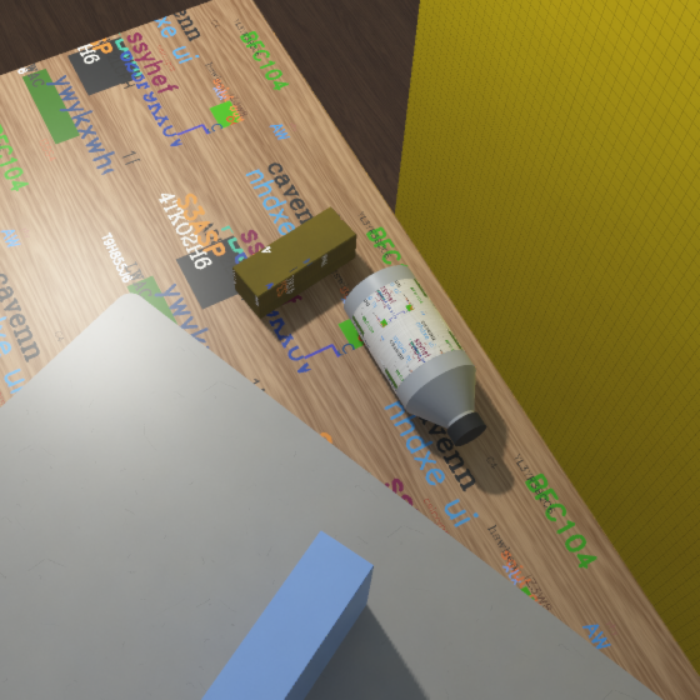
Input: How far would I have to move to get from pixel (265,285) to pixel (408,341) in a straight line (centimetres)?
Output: 13.9 cm.
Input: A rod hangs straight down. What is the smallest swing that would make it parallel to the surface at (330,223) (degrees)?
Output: 90°.
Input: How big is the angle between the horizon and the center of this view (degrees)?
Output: 63°.
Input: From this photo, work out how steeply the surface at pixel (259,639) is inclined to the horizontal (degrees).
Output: 0°.
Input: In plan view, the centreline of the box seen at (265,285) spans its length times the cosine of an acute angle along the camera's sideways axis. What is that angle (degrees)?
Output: 38°.
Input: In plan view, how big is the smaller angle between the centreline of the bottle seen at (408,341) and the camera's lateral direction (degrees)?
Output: 61°.
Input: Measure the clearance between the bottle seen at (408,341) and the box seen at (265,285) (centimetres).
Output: 4.9 cm.
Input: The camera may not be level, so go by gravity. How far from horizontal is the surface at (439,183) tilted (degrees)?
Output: 90°.
